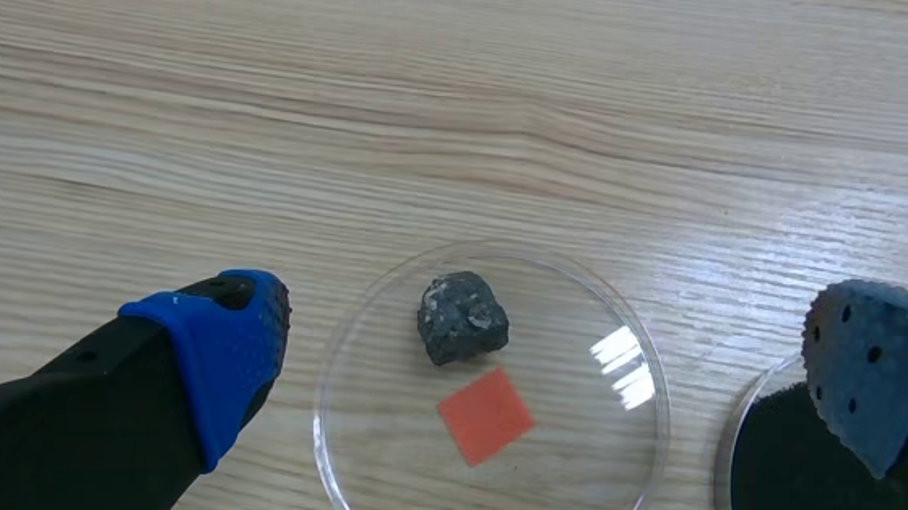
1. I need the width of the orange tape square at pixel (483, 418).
2.1 centimetres.
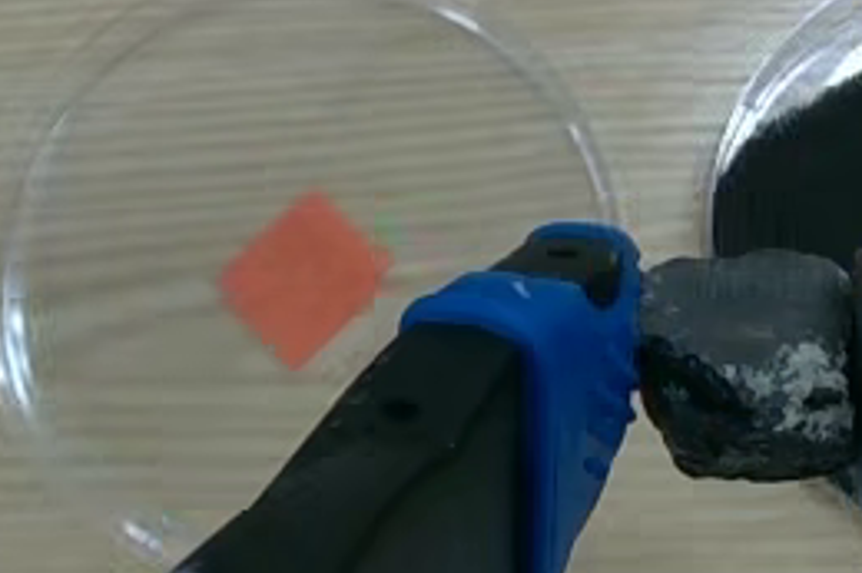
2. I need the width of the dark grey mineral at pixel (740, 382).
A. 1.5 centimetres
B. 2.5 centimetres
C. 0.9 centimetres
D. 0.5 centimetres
B. 2.5 centimetres
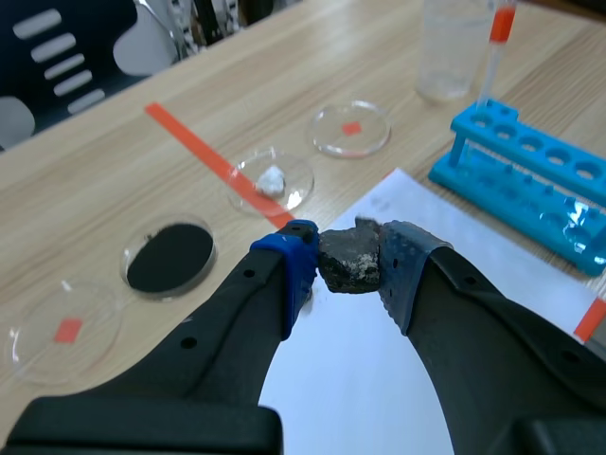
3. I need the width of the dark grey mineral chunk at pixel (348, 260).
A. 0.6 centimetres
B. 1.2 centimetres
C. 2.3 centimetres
C. 2.3 centimetres
